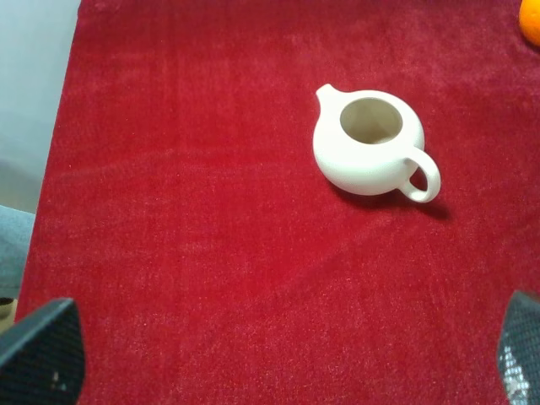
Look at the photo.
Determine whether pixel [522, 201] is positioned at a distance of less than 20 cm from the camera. No.
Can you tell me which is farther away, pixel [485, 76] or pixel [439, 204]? My answer is pixel [485, 76].
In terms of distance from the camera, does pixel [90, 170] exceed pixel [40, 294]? Yes.
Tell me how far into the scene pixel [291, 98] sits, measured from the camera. It's 49.1 cm away.
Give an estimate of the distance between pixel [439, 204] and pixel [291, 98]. About 17.2 cm.
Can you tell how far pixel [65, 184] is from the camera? 44.9 cm from the camera.
